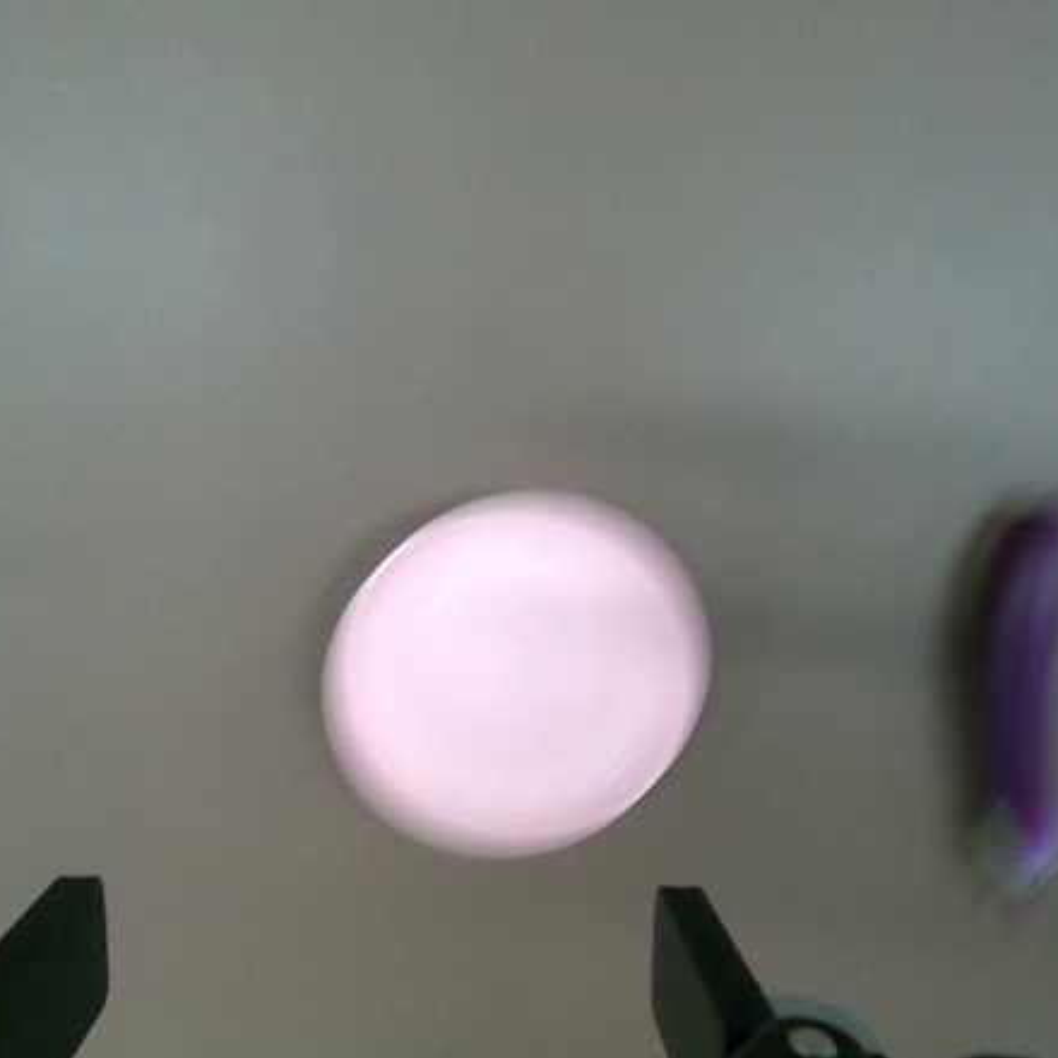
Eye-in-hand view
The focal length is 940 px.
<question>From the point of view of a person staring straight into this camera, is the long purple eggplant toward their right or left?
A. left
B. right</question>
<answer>A</answer>
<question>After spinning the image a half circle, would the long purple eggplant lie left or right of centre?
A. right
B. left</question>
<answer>B</answer>
